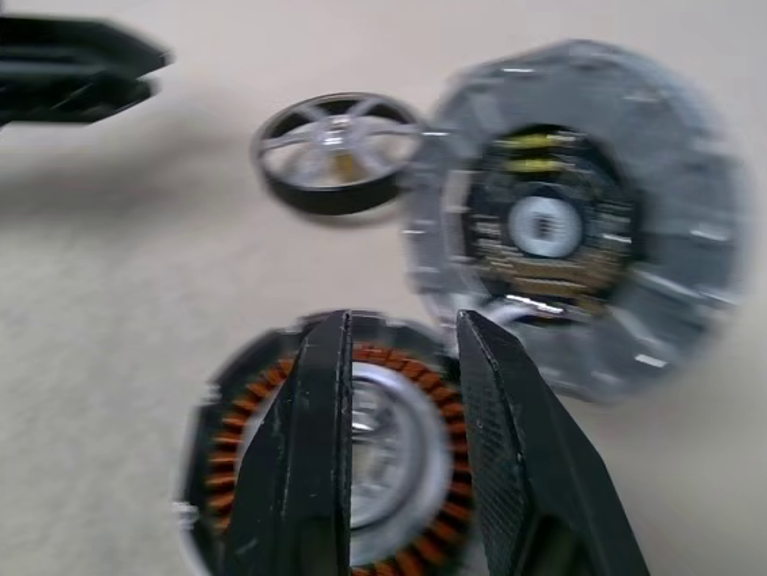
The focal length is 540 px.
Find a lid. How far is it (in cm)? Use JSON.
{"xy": [571, 217], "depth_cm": 13.0}
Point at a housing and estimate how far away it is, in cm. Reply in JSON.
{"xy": [199, 451], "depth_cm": 14.8}
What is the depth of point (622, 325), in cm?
12.1
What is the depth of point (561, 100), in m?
0.125
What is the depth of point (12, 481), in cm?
17.2
